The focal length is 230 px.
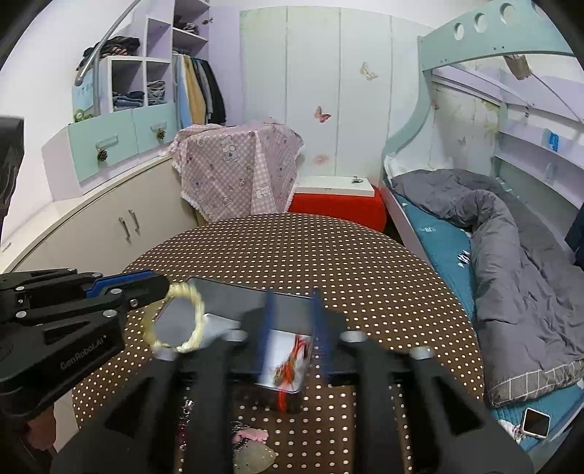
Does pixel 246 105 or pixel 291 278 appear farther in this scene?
pixel 246 105

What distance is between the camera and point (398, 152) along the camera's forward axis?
1.520 m

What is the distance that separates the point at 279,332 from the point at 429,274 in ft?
0.815

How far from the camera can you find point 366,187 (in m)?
1.507

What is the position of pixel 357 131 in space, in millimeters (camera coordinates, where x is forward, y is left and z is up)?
(1517, -498, 805)

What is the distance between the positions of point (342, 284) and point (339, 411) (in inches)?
6.94

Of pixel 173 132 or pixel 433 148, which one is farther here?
pixel 433 148

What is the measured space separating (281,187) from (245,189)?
0.342 meters

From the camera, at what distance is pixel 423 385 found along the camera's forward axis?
0.053 metres

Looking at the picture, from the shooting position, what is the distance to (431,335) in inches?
8.49

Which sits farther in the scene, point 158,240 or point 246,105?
point 246,105

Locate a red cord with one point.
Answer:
(292, 358)

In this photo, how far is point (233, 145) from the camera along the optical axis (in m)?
0.997

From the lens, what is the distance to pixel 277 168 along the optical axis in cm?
128.2

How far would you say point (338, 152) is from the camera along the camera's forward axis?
1.629 m

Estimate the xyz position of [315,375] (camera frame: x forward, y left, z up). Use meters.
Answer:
(0.193, -0.023, -0.137)

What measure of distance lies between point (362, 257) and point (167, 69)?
142.9 cm

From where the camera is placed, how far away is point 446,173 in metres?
1.246
